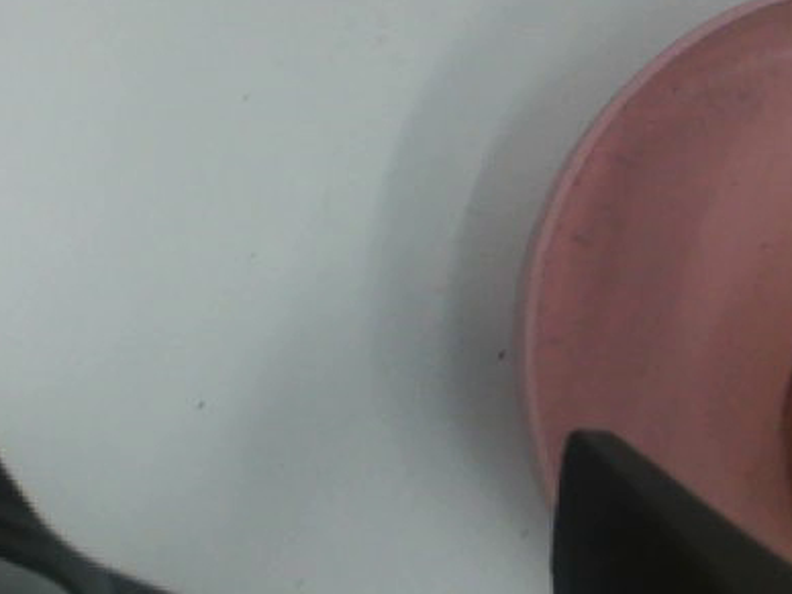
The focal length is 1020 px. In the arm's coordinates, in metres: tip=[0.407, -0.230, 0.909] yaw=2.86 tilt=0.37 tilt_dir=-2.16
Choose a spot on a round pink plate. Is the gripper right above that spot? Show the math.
Round pink plate: at (652, 309)
Spot straight below the gripper: (204, 340)
Gap right in the image: about 0.115 m
Gap up in the image: about 0.008 m
Image right, in the arm's axes = (cos(yaw), sin(yaw)) = (cos(2.86), sin(2.86)) = (-0.961, 0.278)
Image up, in the arm's axes = (-sin(yaw), cos(yaw)) = (-0.278, -0.961)
Move = gap right * image right + gap up * image up = 0.115 * (-0.961, 0.278) + 0.008 * (-0.278, -0.961) = (-0.113, 0.024) m
New position = tip + move = (0.407, -0.230) + (-0.113, 0.024) = (0.294, -0.206) m
Distance to move = sqrt((-0.113)^2 + 0.024^2) = 0.116 m
Lined up (within 0.02 m)? 0.116 >= 0.02, so no
